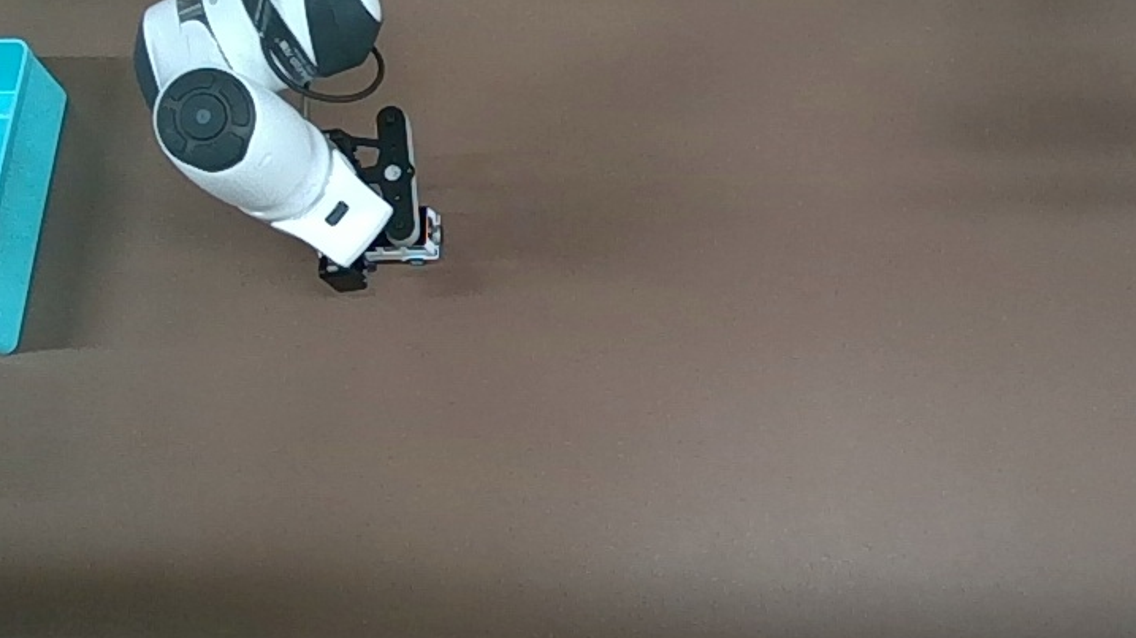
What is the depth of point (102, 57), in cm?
117.2
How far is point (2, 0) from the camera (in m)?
1.195
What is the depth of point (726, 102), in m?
1.151
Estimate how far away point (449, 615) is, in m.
0.982
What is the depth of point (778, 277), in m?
1.089
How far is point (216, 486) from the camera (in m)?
1.016
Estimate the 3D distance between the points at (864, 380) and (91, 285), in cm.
80.9
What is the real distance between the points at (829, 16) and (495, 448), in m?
0.611
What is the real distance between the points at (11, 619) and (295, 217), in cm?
52.1
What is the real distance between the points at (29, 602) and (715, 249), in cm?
75.3
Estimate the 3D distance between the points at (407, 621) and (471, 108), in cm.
53.5
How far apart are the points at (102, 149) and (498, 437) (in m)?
0.544
